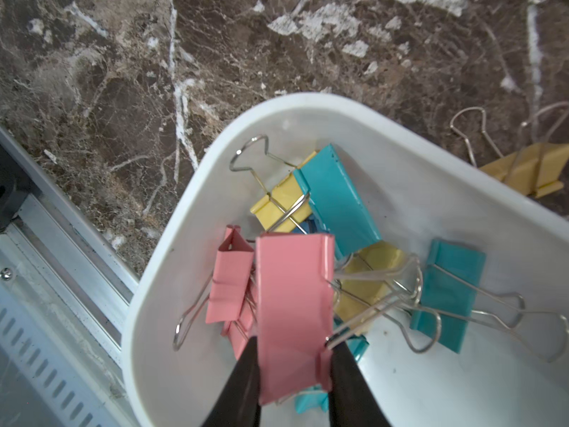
the spot at pixel (458, 165) distance from lens ... 8 cm.
farther one between the spot at pixel (105, 254) and the spot at pixel (400, 211) ... The spot at pixel (105, 254).
the spot at pixel (291, 178) to the spot at pixel (53, 104) dist ... 21 cm.
sensor-to-spot at pixel (291, 178) distance ... 14 cm.
the spot at pixel (400, 211)–the spot at pixel (458, 165) distance ... 6 cm.
